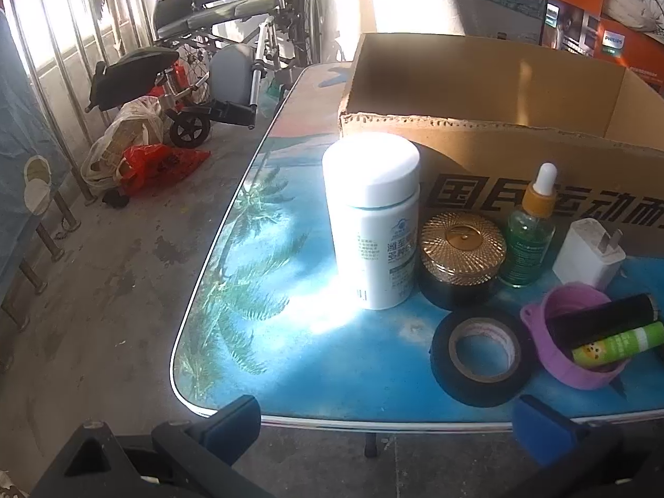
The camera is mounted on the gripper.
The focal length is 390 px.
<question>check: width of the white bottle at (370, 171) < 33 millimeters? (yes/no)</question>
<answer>no</answer>
